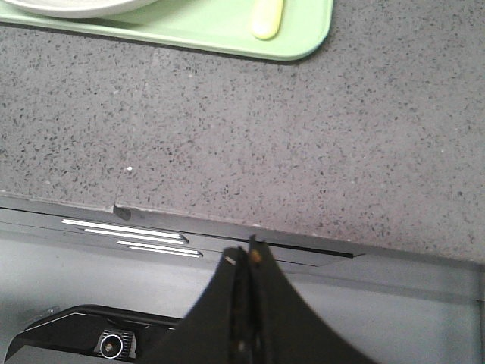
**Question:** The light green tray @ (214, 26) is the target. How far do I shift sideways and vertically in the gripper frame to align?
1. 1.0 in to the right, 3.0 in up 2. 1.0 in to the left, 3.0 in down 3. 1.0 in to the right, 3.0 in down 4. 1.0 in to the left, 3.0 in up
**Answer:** 4.

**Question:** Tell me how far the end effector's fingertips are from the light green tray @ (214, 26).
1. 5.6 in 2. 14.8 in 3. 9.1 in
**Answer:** 3.

